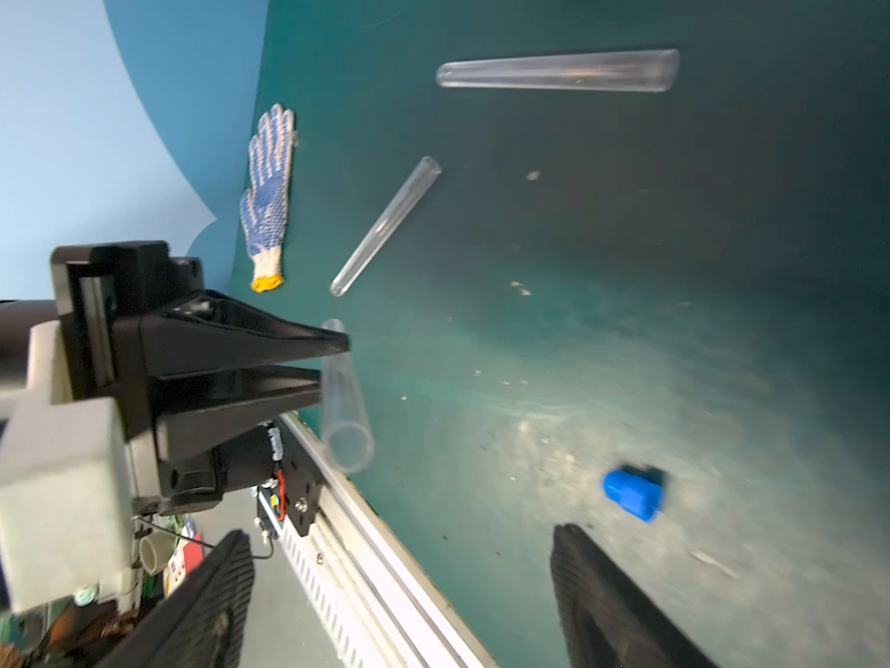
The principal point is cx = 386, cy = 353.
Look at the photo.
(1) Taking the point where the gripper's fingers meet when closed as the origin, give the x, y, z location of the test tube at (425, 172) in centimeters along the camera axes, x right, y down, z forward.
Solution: (2.3, -16.0, 20.0)
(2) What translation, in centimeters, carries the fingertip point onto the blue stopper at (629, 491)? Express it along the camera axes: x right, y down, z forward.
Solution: (10.4, 1.6, 8.0)
